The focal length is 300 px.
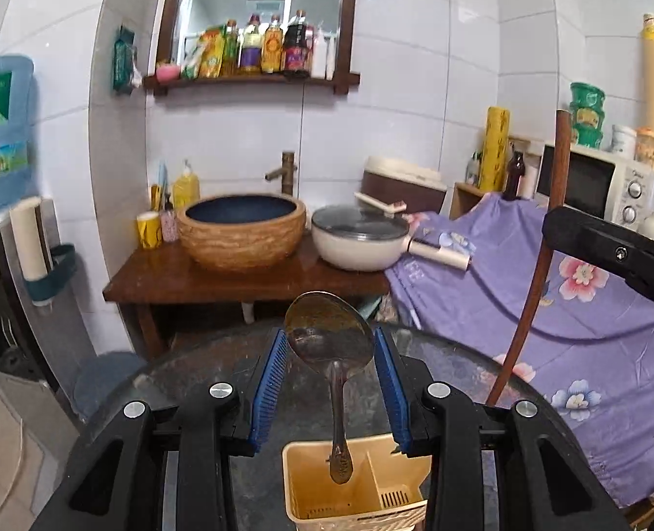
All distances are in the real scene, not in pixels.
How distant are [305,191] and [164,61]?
745 mm

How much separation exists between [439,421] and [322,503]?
0.297 meters

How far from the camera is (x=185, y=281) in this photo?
28.79 inches

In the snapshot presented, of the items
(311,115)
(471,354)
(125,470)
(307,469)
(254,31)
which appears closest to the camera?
(125,470)

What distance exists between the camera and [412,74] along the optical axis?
97.7 centimetres

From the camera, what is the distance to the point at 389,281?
812 mm

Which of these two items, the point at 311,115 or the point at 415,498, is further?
the point at 311,115

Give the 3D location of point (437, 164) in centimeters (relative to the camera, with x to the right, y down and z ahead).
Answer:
(47.4, -43.1, 117.0)

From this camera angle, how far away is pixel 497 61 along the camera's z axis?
0.978 m

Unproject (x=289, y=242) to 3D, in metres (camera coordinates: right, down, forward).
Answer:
(-0.100, -0.061, 0.794)

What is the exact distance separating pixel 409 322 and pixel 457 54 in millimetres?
1120

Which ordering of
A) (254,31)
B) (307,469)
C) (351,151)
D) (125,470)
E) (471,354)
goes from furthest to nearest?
(351,151) > (254,31) > (471,354) > (307,469) > (125,470)

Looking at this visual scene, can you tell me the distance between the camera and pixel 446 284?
0.780 meters

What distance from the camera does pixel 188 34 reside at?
2.492 feet

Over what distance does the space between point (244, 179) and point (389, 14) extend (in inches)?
34.77

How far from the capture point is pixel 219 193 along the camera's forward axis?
1.046 metres

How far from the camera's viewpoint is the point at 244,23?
2.578 ft

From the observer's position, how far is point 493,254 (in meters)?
0.836

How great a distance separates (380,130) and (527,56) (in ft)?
2.534

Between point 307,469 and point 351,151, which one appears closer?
point 307,469

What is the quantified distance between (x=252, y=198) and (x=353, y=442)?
2.958ft

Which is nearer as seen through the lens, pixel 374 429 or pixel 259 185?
pixel 374 429

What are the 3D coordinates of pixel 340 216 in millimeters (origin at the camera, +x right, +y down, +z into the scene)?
(39, -142, 857)
